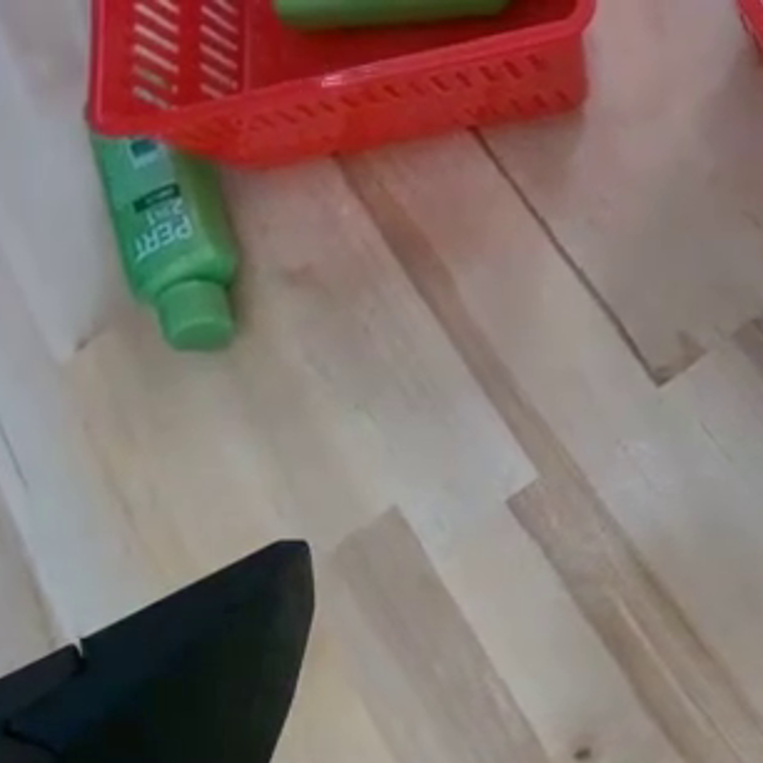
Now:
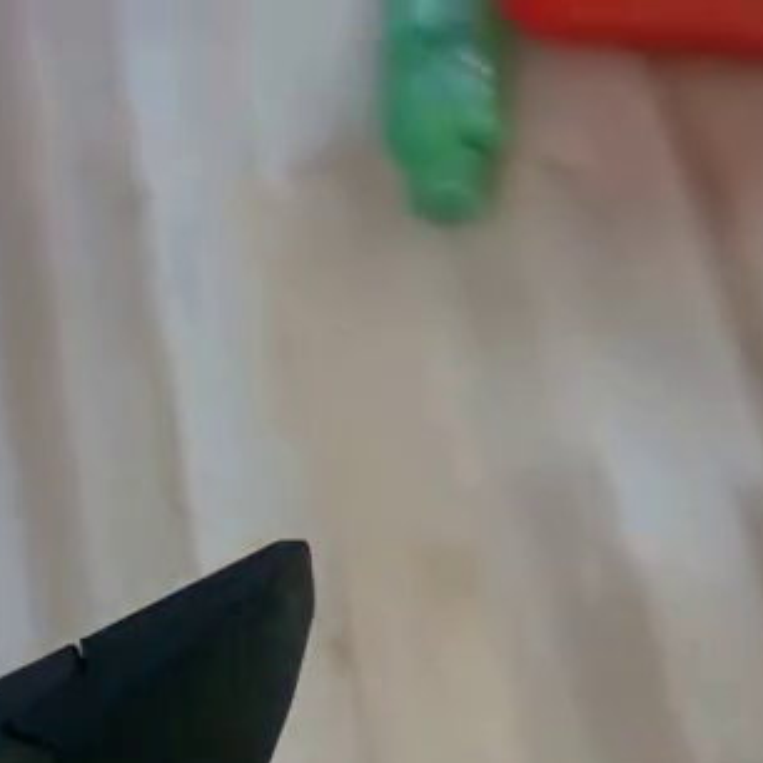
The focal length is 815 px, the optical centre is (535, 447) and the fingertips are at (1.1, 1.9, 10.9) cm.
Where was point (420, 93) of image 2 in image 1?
[147, 251]
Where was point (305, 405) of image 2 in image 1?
[143, 539]
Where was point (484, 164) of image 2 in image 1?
[222, 291]
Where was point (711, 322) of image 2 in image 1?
[449, 364]
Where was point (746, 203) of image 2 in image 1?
[447, 254]
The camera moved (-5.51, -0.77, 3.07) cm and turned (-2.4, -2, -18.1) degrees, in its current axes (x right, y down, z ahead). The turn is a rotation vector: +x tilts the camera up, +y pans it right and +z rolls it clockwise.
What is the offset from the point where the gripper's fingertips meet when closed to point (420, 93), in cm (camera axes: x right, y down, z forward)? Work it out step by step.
In image 1: (147, 251)
Lens distortion: small
With the camera's turn undone = (147, 251) rotated by (2.4, 2, 18.1) degrees = (261, 111)
Shift in x = 261 - 420 = -159 px
Pixels from centre = 261 - 535 = -274 px
Depth = (focal length × move right - pixels from centre × move ahead) / shift = (815 × (-5.51) - (-274) × 3.07) / (-159) = (-4490.65 - (-841.18)) / (-159) = -3649.47 / (-159) = 23.0 cm
Right of the camera = (x - centre x) × depth / focal length = (420 - 535) × 23.0 / 815 = -3.2 cm
Down from the camera = (y - centre y) × depth / focal length = (93 - 447) × 23.0 / 815 = -10.0 cm
Offset = (right, down, depth) - fingertips = (-3.2, -10.0, 23.0) - (1.1, 1.9, 10.9) = (-4.3, -11.9, 12.1) cm
If I closed now, would that point be between the fingertips? no
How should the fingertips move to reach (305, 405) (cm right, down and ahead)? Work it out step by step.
In image 1: (143, 539)
Lens distortion: small
With the camera's turn undone = (143, 539) rotated by (2.4, 2, 18.1) degrees = (174, 384)
Shift in x = 174 - 305 = -131 px
Pixels from centre = 174 - 535 = -361 px
Depth = (focal length × move right - pixels from centre × move ahead) / shift = (815 × (-5.51) - (-361) × 3.07) / (-131) = (-4490.65 - (-1108.27)) / (-131) = -3382.38 / (-131) = 25.8 cm
Right of the camera = (x - centre x) × depth / focal length = (305 - 535) × 25.8 / 815 = -7.3 cm
Down from the camera = (y - centre y) × depth / focal length = (405 - 447) × 25.8 / 815 = -1.3 cm
Offset = (right, down, depth) - fingertips = (-7.3, -1.3, 25.8) - (1.1, 1.9, 10.9) = (-8.4, -3.2, 14.9) cm
If I closed now, would that point be between the fingertips? no
